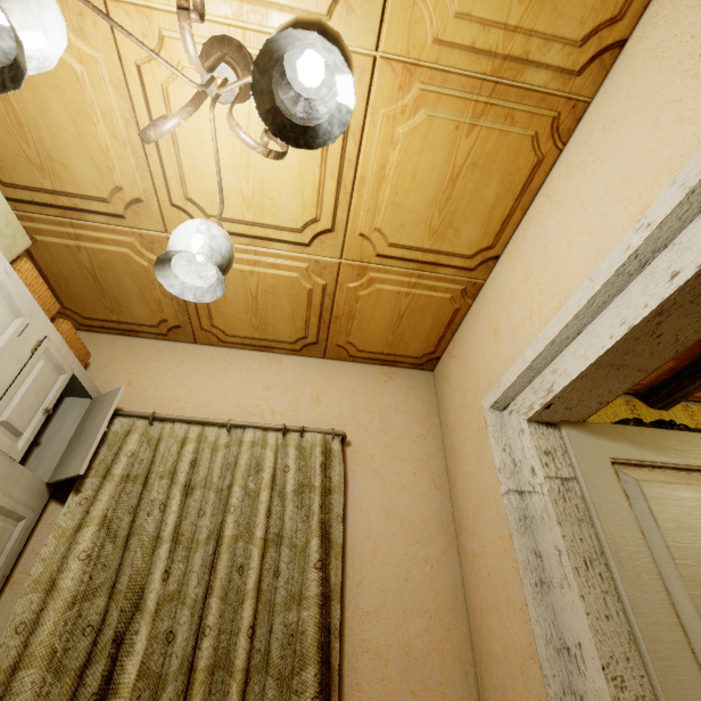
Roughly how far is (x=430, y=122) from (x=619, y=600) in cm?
167

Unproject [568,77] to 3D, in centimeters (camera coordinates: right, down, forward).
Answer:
(73, -91, 120)

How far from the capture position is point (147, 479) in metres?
1.79

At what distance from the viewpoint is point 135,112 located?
133 centimetres

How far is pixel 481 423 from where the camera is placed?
177cm

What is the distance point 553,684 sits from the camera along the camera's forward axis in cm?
105

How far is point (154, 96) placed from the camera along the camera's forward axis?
1.29 m

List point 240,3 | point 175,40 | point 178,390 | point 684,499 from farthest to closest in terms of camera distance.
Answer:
point 178,390 → point 684,499 → point 175,40 → point 240,3

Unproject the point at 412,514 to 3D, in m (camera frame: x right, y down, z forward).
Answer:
(0.33, 0.87, 1.94)

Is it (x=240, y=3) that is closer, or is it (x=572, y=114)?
(x=240, y=3)

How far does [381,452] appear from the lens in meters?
2.12

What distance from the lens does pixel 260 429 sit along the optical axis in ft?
6.51

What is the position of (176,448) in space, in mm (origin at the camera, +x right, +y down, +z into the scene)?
(-863, 490, 1830)

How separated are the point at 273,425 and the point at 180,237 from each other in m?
1.17

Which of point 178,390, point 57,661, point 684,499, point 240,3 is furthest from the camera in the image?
point 178,390

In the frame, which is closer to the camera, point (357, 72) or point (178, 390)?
point (357, 72)

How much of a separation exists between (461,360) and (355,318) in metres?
0.66

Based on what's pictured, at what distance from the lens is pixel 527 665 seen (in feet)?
4.13

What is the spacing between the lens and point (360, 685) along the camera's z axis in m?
1.50

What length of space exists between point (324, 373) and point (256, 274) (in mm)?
801

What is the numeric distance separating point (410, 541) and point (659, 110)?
192cm

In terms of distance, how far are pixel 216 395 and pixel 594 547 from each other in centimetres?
191
